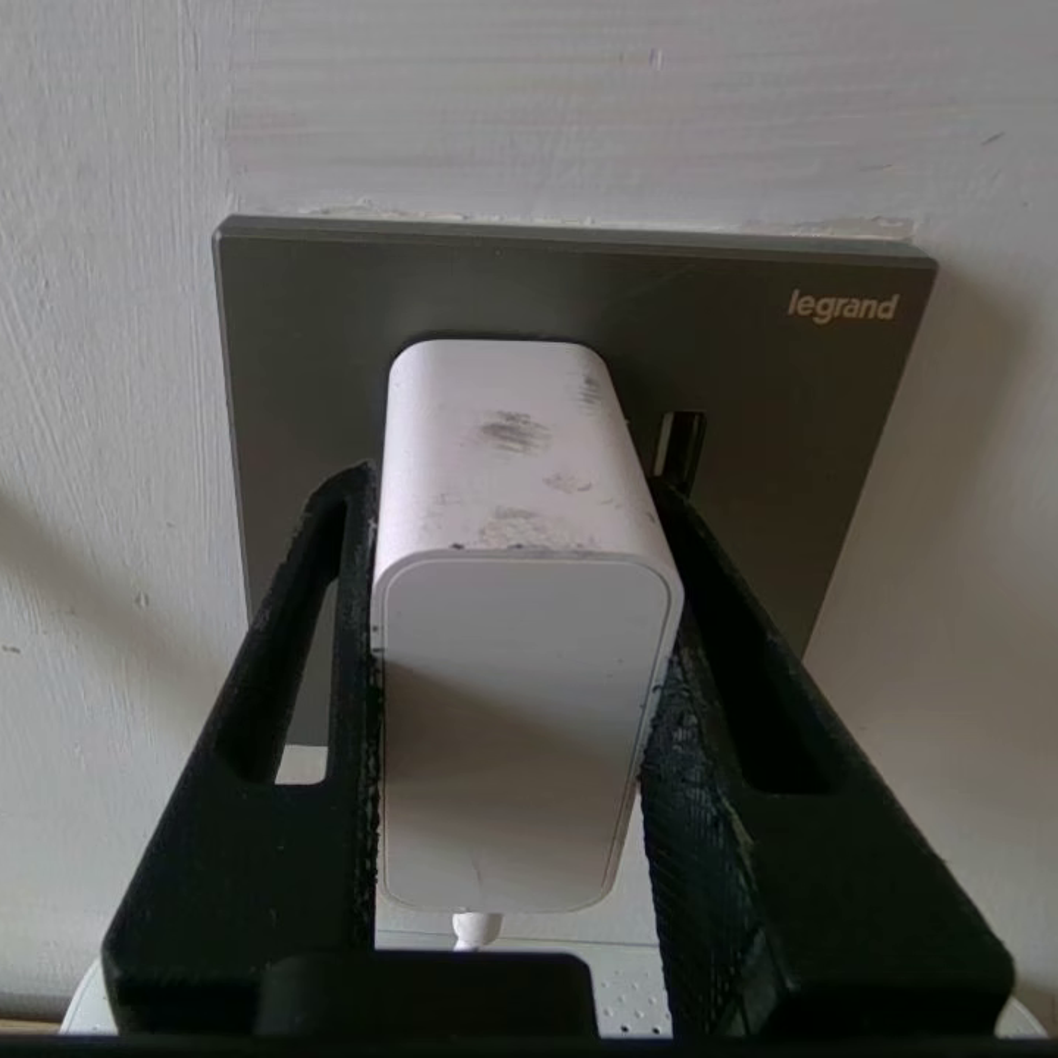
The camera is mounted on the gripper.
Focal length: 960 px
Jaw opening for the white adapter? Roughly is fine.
Around 3 cm.

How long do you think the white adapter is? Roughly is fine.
Around 7 cm.

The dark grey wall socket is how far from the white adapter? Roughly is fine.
Around 5 cm.

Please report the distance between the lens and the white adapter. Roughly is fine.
Around 9 cm.

